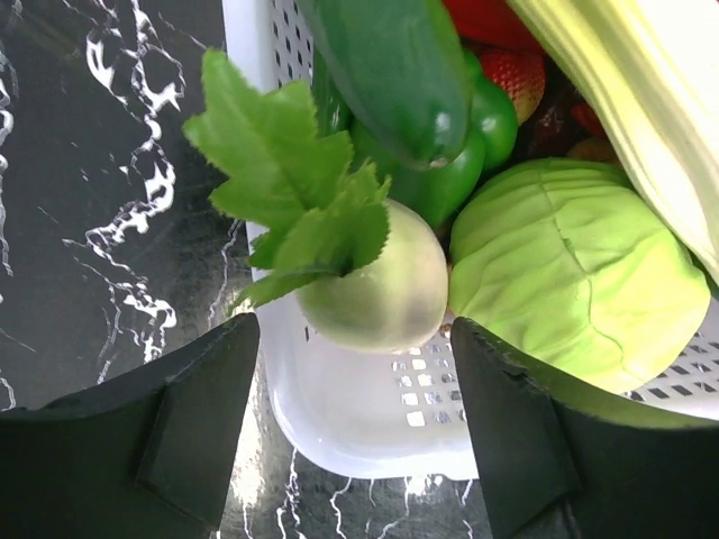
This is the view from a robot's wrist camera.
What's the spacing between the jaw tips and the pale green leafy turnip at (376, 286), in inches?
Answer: about 0.9 inches
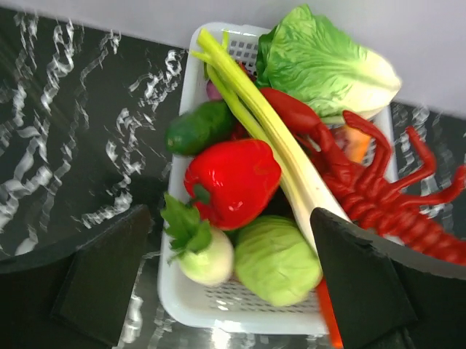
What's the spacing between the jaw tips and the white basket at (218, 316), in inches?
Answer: about 6.5 inches
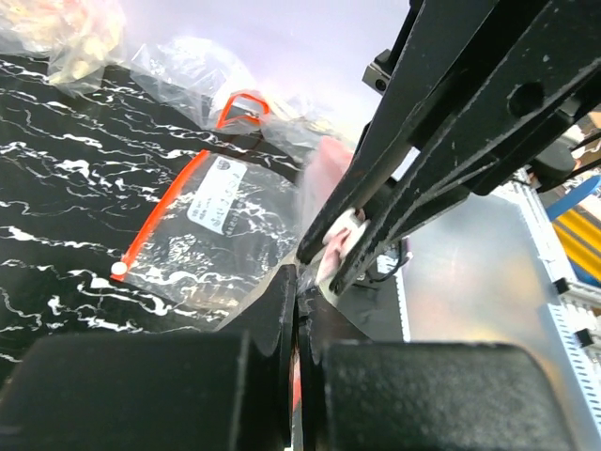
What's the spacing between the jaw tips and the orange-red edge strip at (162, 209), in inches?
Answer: about 16.4 inches
